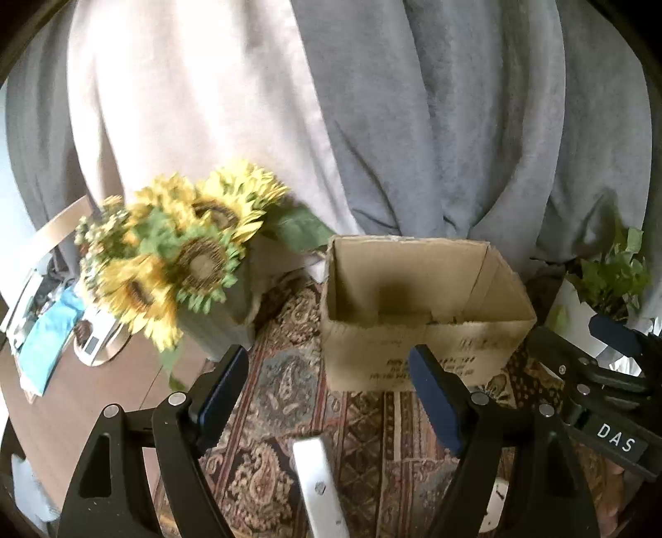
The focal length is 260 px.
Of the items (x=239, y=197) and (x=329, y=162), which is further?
(x=329, y=162)

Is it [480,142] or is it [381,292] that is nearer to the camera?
[480,142]

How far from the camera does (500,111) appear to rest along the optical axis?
0.21 metres

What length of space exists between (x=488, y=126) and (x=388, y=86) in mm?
147

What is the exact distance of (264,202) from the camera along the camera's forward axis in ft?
0.88

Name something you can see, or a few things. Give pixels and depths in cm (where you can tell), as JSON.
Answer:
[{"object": "blue cloth", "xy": [50, 323]}, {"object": "open cardboard box", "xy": [367, 351], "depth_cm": 24.3}, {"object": "patterned cloth", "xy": [372, 422], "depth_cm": 28.1}, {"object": "potted green plant", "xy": [608, 282]}]

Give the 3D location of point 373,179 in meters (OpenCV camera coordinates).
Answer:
(0.071, -0.158, 0.372)

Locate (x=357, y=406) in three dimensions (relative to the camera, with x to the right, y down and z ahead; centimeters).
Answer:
(3.8, 16.3, 30.1)

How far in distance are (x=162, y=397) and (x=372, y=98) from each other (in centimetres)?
49.7

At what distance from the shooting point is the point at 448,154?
0.26m

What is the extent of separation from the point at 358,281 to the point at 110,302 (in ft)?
1.04

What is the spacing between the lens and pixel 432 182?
0.28 m

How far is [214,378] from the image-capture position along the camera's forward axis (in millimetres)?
83

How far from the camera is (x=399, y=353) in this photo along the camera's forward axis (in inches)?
9.45

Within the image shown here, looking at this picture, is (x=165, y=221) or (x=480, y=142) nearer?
(x=165, y=221)

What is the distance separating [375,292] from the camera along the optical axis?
1.259 feet

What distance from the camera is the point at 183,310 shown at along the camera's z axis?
0.25 metres

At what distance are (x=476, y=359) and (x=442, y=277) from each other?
0.15 meters
